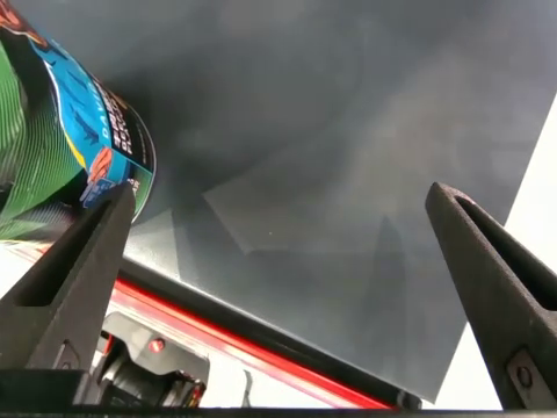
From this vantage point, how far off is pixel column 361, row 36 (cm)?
16.7 cm.

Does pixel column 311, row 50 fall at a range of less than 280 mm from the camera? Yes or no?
Yes.

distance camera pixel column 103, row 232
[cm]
9.8 cm.

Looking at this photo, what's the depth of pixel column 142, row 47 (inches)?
6.5 in.

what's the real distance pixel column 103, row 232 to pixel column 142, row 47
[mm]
105 mm.

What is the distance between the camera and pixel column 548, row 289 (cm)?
9.2 cm.

